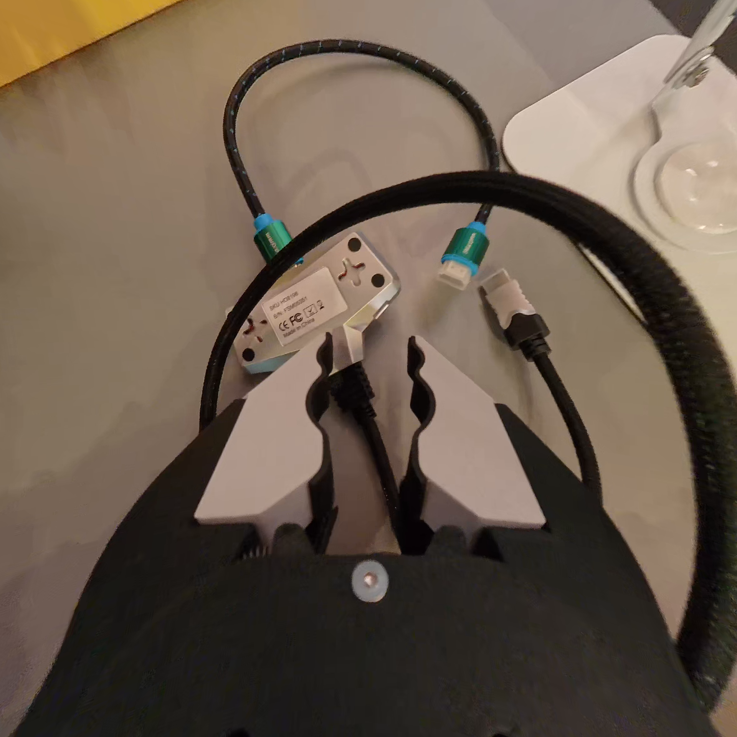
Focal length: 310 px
So how far is the loose black-and-grey plug at (510, 303) from the spot at pixel (589, 118)?

Around 15.4cm, point to point.

Range to the spot at pixel (89, 662)?

I'd say 4.4cm.

What is the direct line distance between the spot at pixel (289, 347) and the silver HDMI switch at (319, 294)?

Straight line: 3.3cm.

